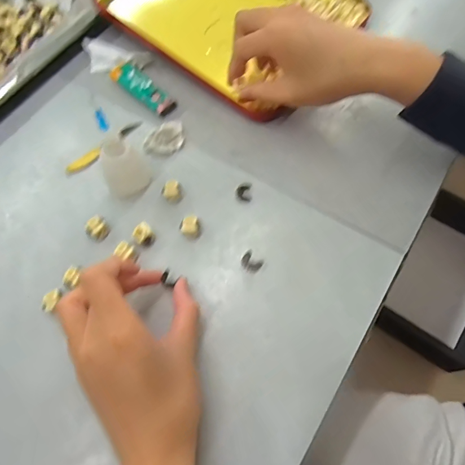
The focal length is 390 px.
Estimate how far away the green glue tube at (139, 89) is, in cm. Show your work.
Opposite edges: (115, 66), (171, 111)
Actual size ≈ 7.2 cm
Apparent size = √((171 - 115)² + (111 - 66)²) = 72 px
Depth = focal length × actual size / apparent size = 390 × 7.2 / 72 = 39.0 cm
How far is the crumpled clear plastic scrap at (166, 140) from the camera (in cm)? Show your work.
Opposite edges: (143, 142), (184, 142)
Actual size ≈ 3.8 cm
Apparent size = 184 - 143 = 41 px
Depth = focal length × actual size / apparent size = 390 × 3.8 / 41 = 36.1 cm
